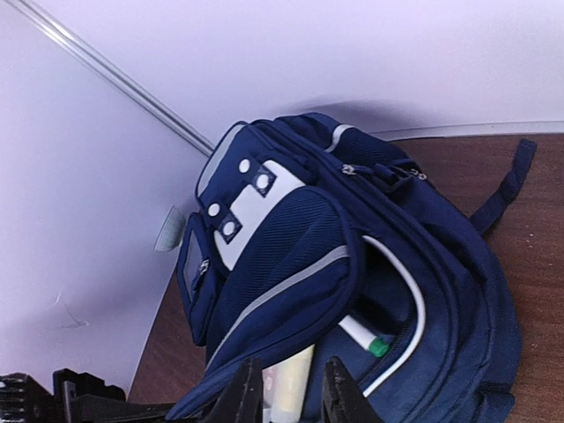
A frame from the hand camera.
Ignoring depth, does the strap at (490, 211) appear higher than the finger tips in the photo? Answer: Yes
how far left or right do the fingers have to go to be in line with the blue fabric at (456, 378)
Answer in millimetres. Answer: 107 mm right
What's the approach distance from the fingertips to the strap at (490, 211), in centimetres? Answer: 20.2 cm
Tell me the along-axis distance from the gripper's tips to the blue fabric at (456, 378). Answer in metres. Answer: 0.030 m
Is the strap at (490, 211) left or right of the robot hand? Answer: Right
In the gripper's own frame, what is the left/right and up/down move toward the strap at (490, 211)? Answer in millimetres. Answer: 232 mm right, then 31 mm down
